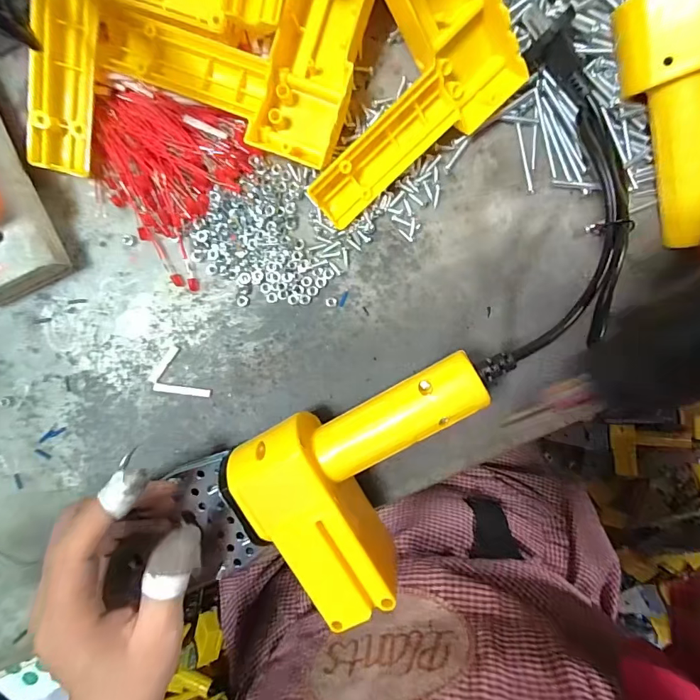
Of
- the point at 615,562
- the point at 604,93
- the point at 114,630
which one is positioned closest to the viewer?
the point at 114,630

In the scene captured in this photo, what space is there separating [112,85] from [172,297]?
0.13 m

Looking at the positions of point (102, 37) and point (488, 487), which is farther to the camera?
point (488, 487)

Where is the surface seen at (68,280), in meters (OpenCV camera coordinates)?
(-0.181, -0.045, 0.268)

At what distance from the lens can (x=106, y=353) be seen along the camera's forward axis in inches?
10.67

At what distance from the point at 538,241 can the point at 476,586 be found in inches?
9.34

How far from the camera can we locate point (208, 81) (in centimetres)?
25.2

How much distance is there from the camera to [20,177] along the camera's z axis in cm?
25.2

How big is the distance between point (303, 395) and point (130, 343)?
118mm

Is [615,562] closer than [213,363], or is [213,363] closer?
[213,363]

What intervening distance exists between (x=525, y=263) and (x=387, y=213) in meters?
0.10

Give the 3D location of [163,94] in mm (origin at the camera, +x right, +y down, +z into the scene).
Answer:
(-116, -160, 260)

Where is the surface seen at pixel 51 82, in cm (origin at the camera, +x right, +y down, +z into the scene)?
(-17.5, -15.7, 24.4)

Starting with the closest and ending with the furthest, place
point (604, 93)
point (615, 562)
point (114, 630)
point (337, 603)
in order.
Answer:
point (114, 630)
point (337, 603)
point (604, 93)
point (615, 562)

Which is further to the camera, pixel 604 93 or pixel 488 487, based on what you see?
pixel 488 487

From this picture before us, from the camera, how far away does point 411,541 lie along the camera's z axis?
1.224ft

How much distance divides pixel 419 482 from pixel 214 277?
0.629 ft

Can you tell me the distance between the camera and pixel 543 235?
27.8cm

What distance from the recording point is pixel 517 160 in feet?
0.91

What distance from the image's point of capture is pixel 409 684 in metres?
0.23

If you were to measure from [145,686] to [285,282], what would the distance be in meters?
0.23

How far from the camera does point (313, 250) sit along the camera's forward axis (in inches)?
10.67

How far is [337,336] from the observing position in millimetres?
276
